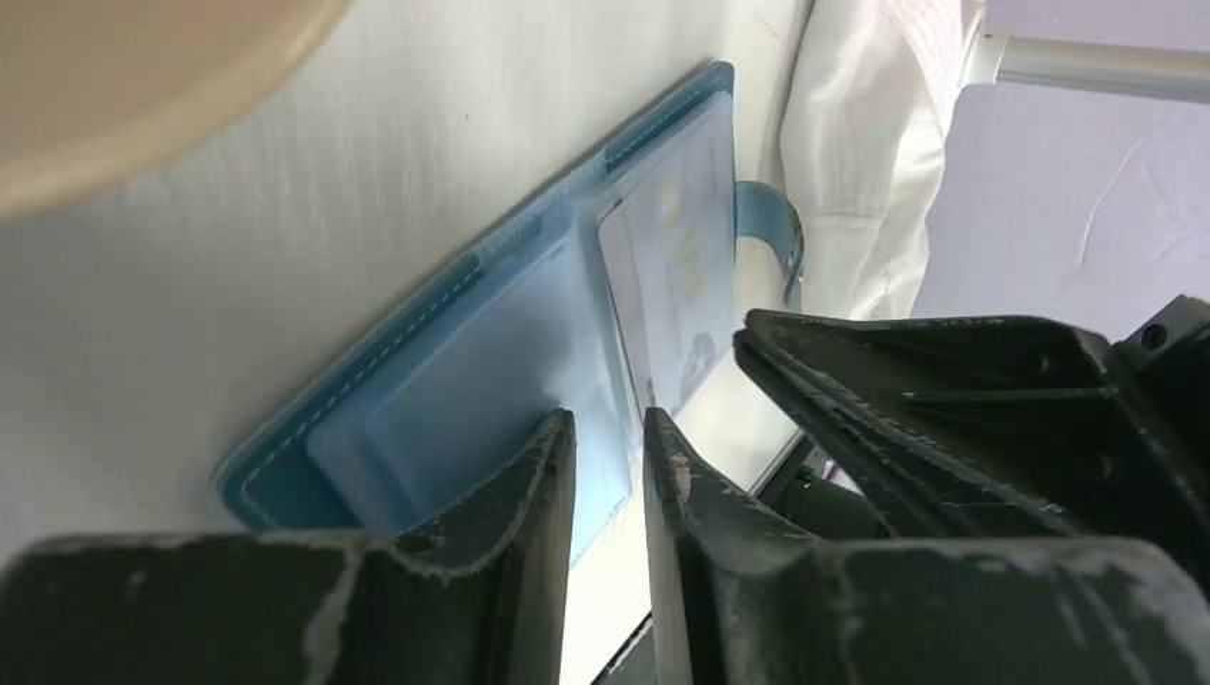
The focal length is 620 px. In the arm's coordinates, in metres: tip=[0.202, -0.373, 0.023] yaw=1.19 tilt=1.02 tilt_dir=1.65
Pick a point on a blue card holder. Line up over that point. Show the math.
Blue card holder: at (274, 488)
Spot straight below the gripper: (586, 413)
Gap right in the image ≈ -0.071 m
Gap up in the image ≈ 0.026 m, ignoring height (the point only appears below the landing spot because of the viewpoint)
Image right, in the arm's axes = (cos(yaw), sin(yaw)) = (cos(1.19), sin(1.19)) = (0.372, 0.928)
Image up, in the arm's axes = (-sin(yaw), cos(yaw)) = (-0.928, 0.372)
Move = gap right × image right + gap up × image up = -0.071 × (0.372, 0.928) + 0.026 × (-0.928, 0.372) = (-0.051, -0.056) m
Target = tip + move = (0.202, -0.373) + (-0.051, -0.056) = (0.151, -0.429) m
Distance to move = √((-0.051)² + (-0.056)²) = 0.076 m
Lined up before the move (within 0.02 m)? 0.076 ≥ 0.02, so no
